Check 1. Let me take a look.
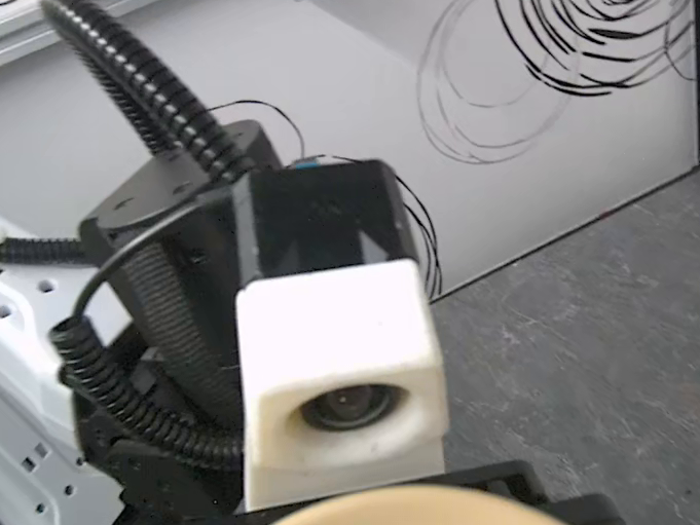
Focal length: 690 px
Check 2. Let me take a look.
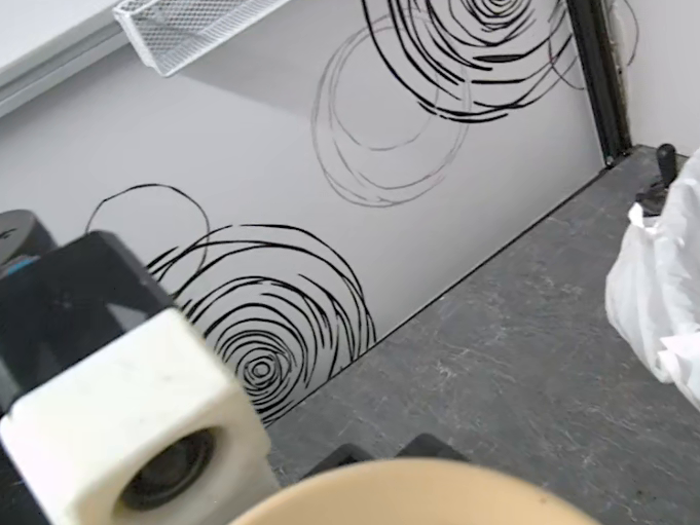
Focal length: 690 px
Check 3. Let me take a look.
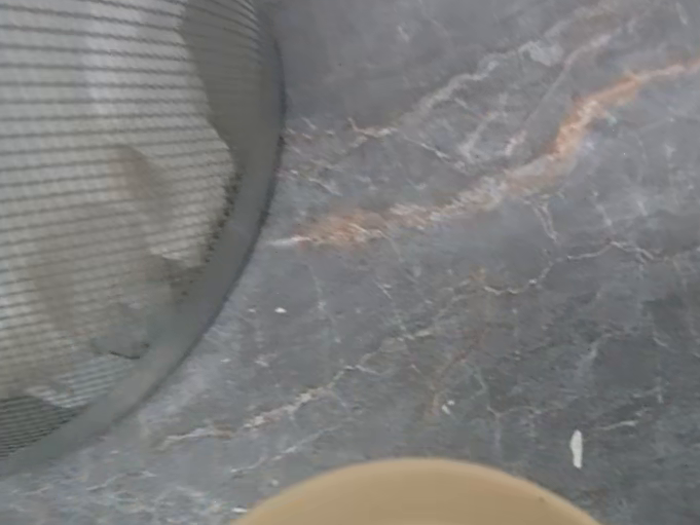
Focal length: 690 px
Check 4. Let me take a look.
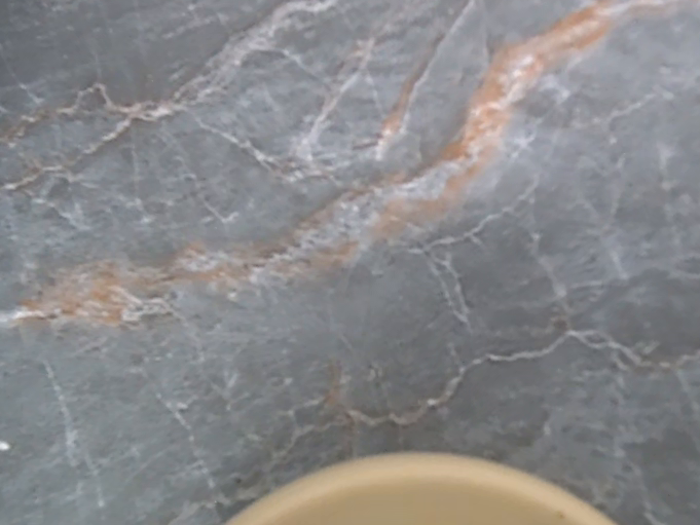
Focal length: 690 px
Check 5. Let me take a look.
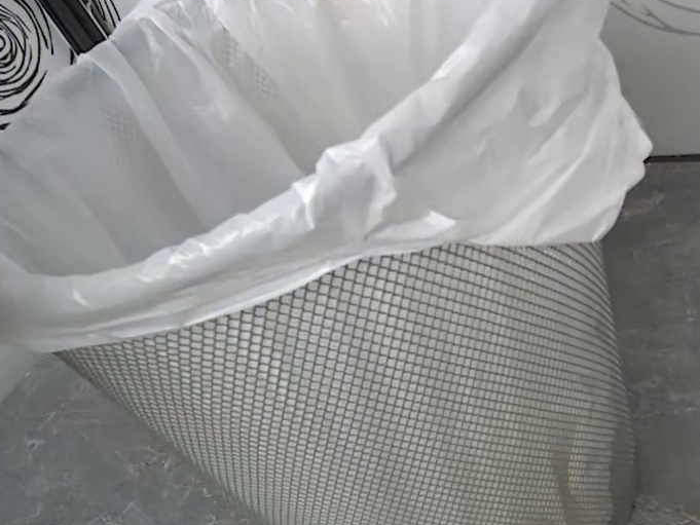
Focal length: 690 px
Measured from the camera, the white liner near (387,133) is 173 mm away.
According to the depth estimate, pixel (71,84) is 364 mm from the camera.
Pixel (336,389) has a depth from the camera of 225 mm.
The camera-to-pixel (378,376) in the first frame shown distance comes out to 105 mm.
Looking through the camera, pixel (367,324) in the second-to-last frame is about 114 mm away.
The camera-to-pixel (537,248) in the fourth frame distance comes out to 108 mm.
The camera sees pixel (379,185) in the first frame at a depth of 124 mm.
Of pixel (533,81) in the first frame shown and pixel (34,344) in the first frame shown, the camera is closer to pixel (34,344) in the first frame shown.
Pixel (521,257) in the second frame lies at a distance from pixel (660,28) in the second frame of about 289 mm.
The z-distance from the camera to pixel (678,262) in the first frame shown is 705 mm.
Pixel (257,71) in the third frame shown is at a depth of 231 mm.
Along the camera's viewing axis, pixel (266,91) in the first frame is 723 mm out.
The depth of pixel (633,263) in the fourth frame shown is 104 mm.
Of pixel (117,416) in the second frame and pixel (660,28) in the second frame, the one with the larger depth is pixel (660,28) in the second frame.
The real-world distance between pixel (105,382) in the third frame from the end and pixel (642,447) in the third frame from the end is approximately 154 mm.
